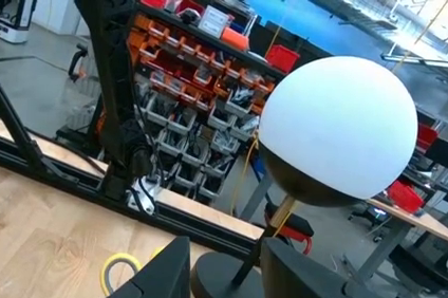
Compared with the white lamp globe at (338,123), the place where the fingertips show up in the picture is lower.
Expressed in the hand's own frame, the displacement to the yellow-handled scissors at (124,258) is 115 mm left, 227 mm down and 365 mm forward.
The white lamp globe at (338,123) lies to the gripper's right.
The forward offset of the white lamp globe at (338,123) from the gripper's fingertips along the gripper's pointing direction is 305 mm.
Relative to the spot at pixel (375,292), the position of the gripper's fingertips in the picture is higher.
